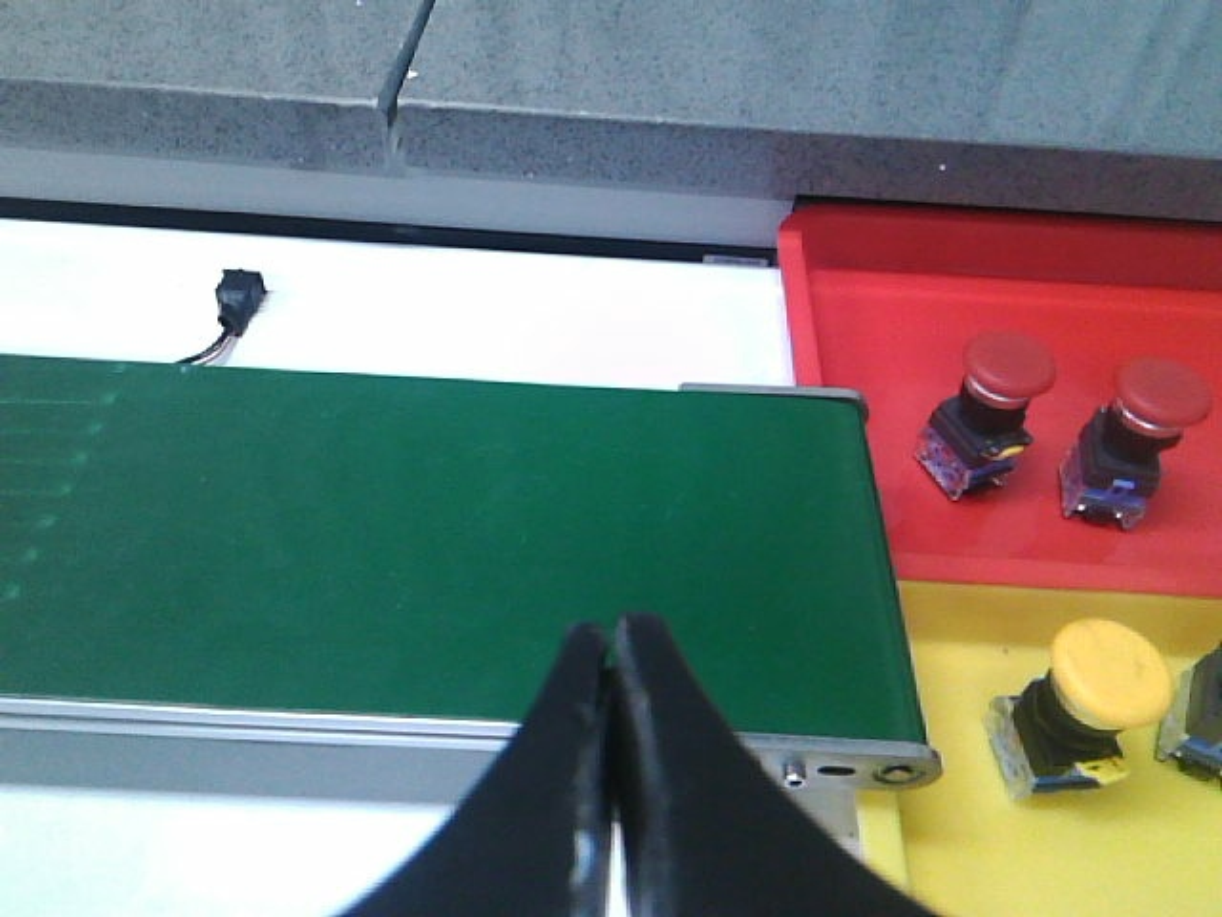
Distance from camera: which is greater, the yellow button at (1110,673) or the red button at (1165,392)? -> The red button
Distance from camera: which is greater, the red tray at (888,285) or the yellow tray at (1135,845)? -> The red tray
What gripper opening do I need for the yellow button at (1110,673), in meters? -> 0.037 meters
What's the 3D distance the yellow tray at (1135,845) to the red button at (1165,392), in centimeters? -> 17.8 centimeters
